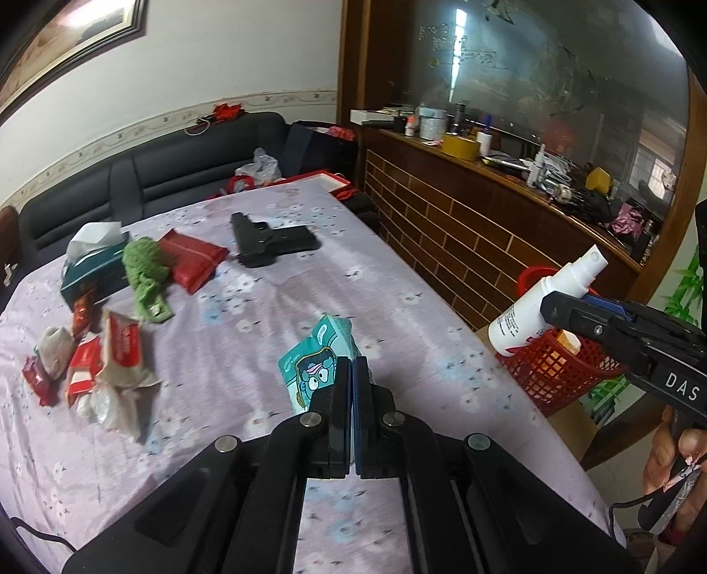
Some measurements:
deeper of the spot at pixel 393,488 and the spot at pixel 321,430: the spot at pixel 393,488
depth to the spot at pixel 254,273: 34.0 centimetres
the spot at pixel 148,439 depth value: 16.7 centimetres
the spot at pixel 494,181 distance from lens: 53.5 centimetres
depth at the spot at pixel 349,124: 120.4 centimetres
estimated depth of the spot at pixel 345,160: 117.8 centimetres
